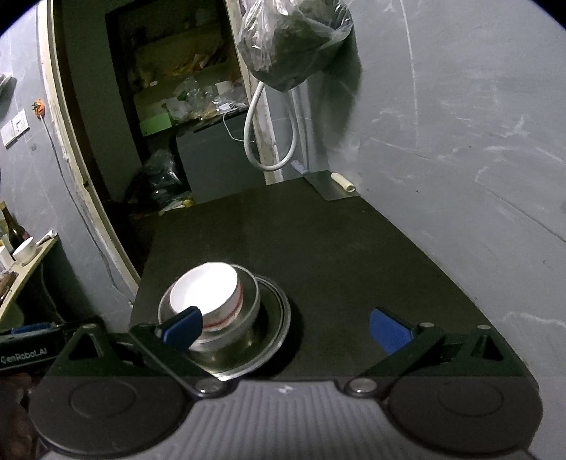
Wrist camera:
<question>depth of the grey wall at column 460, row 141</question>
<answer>24.1 cm</answer>
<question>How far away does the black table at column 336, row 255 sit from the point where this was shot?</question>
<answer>41.2 cm</answer>
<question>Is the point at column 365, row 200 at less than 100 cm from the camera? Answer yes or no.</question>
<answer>yes</answer>
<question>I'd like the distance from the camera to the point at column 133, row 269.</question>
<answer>104.2 cm</answer>
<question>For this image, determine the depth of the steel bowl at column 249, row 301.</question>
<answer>28.1 cm</answer>
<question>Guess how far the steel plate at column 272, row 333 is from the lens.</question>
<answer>28.0 cm</answer>
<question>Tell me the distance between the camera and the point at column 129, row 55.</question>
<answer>134.6 cm</answer>
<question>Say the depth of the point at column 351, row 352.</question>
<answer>26.9 cm</answer>
